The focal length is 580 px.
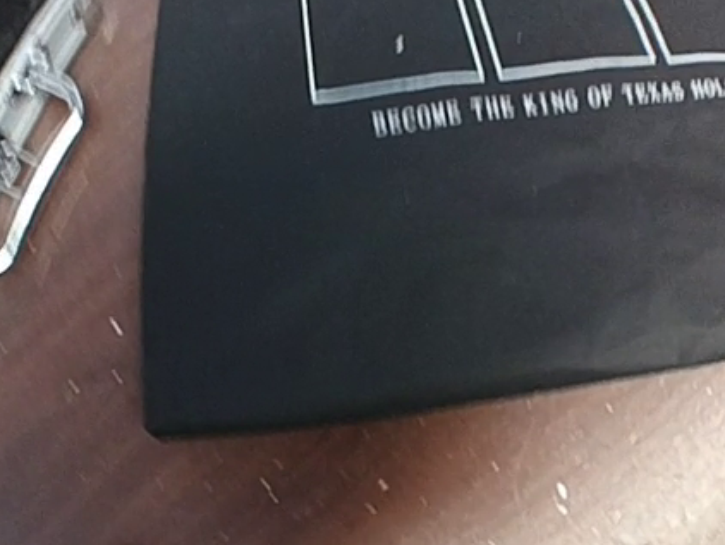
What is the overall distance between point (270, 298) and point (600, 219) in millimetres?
124

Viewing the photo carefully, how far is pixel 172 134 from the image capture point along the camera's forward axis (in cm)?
23.3

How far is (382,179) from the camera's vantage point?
21.6 centimetres

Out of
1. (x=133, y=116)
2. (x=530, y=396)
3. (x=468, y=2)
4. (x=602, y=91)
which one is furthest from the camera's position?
(x=133, y=116)

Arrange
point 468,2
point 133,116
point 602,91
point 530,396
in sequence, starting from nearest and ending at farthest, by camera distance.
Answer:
point 530,396 → point 602,91 → point 468,2 → point 133,116

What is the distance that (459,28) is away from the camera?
232 mm

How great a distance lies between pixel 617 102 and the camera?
0.698ft

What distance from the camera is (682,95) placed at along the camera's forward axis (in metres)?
0.209

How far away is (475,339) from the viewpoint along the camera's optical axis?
193 mm

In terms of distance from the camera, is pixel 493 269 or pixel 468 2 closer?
pixel 493 269

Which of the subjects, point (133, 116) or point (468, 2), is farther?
point (133, 116)

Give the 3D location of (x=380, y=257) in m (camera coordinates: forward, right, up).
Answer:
(0.207, 0.006, 0.006)

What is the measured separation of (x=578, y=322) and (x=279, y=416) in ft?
0.357

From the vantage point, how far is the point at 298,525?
20.2 cm

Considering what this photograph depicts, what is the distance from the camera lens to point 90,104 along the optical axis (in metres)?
0.266

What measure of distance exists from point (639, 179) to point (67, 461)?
266 mm

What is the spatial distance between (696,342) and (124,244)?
0.771 ft

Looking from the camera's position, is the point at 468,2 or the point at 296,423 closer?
the point at 296,423

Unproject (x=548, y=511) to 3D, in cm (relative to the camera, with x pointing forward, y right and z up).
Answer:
(18.7, 6.7, -8.5)

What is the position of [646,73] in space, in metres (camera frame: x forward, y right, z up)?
(0.215, 0.118, 0.087)

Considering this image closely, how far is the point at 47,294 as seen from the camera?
0.245m

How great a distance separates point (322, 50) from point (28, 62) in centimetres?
15.1

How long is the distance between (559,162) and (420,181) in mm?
54
